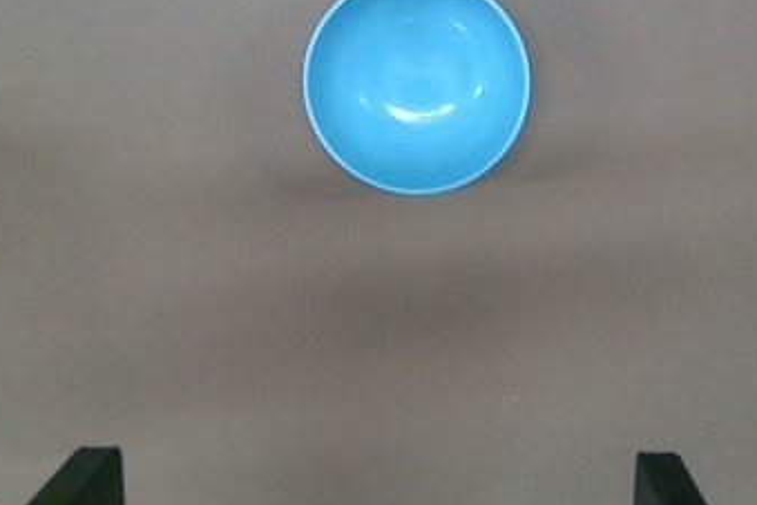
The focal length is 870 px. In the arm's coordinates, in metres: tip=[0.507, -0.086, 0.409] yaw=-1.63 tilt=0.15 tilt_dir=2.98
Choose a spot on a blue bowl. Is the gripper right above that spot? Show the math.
Blue bowl: at (418, 65)
Going straight down, the gripper lands at: (431, 95)
Offset right in the image ≈ -0.007 m
Offset up in the image ≈ 0.020 m
Image right, in the arm's axes = (cos(yaw), sin(yaw)) = (cos(-1.63), sin(-1.63)) = (-0.059, -0.998)
Image up, in the arm's axes = (-sin(yaw), cos(yaw)) = (0.998, -0.059)
Move = offset right · image right + offset up · image up = -0.007 · (-0.059, -0.998) + 0.020 · (0.998, -0.059) = (0.020, 0.006) m
New position = tip + move = (0.507, -0.086) + (0.020, 0.006) = (0.527, -0.080) m
Length of the move = √(0.020² + 0.006²) = 0.021 m
Lined up (within 0.02 m)? 0.021 ≥ 0.02, so no
